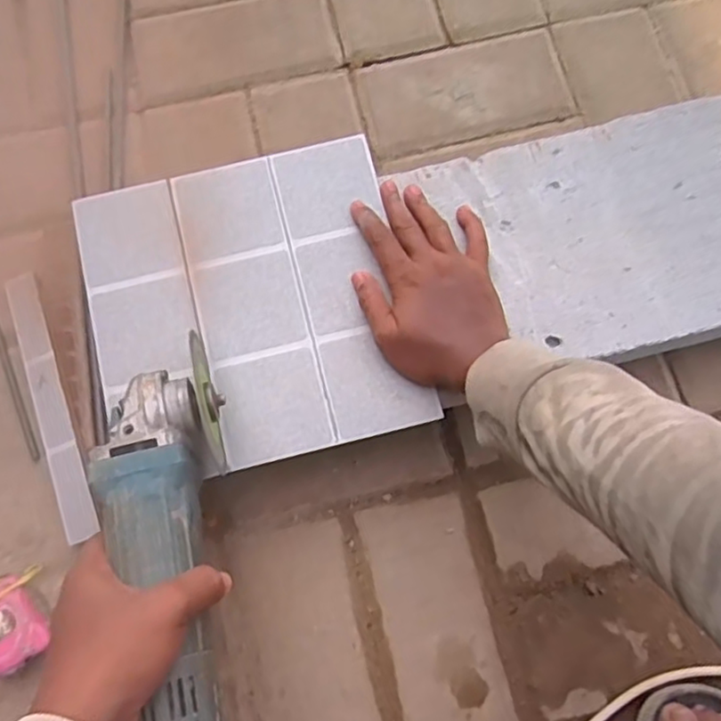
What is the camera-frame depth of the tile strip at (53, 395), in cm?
57.8
